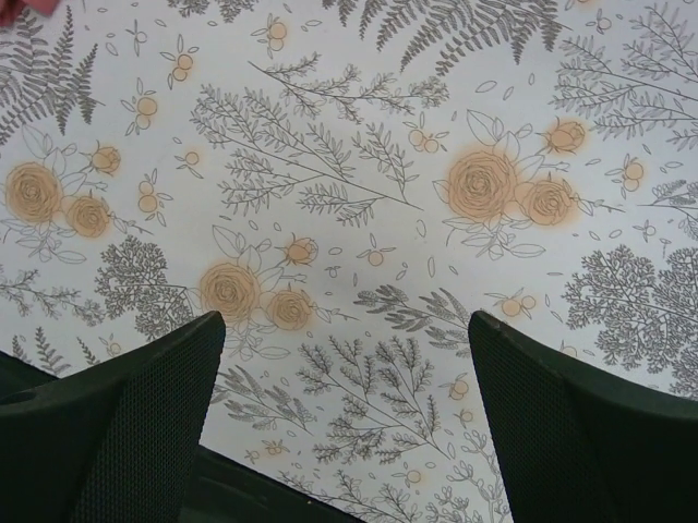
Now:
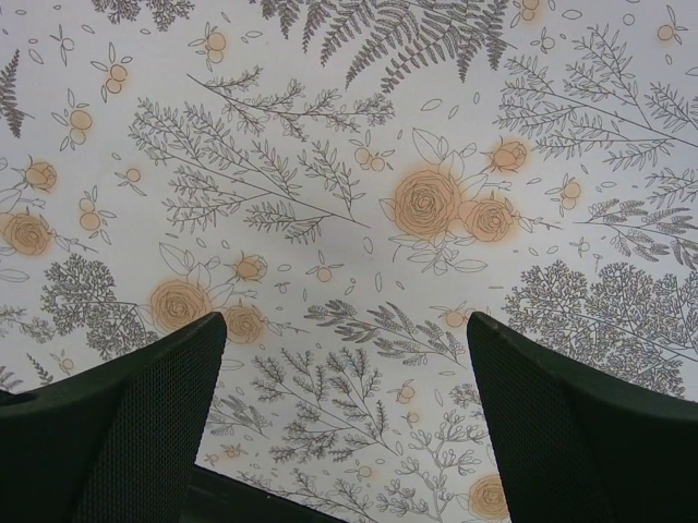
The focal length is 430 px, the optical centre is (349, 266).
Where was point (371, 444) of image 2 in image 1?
[421, 444]
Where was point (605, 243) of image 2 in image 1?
[673, 227]
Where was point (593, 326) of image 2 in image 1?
[664, 317]
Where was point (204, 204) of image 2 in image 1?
[258, 186]
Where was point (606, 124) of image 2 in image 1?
[669, 103]
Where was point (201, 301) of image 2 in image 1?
[250, 285]
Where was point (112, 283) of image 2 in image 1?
[164, 266]
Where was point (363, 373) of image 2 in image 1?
[414, 364]
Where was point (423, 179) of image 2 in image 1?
[478, 160]
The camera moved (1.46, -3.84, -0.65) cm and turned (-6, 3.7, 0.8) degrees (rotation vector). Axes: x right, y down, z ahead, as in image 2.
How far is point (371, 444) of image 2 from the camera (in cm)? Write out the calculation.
In image 1: (421, 444)
Lens distortion: small
Corrected for the turn = (421, 444) rotated by (6, -3.7, -0.8) degrees = (393, 391)
Parallax in y = 391 - 444 = -53 px
Pixels from centre = 391 - 266 = 125 px
Depth = (focal length * move down - pixels from centre * move ahead) / parallax = (430 * (-3.84) - 125 * (-0.65)) / (-53) = (-1651.2 - (-81.25)) / (-53) = -1569.95 / (-53) = 29.6 cm
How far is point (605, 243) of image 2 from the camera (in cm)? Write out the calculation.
In image 1: (673, 227)
Lens distortion: small
Corrected for the turn = (673, 227) rotated by (6, -3.7, -0.8) degrees = (635, 180)
Parallax in y = 180 - 243 = -63 px
Pixels from centre = 180 - 266 = -86 px
Depth = (focal length * move down - pixels from centre * move ahead) / parallax = (430 * (-3.84) - (-86) * (-0.65)) / (-63) = (-1651.2 - 55.9) / (-63) = -1707.1 / (-63) = 27.1 cm
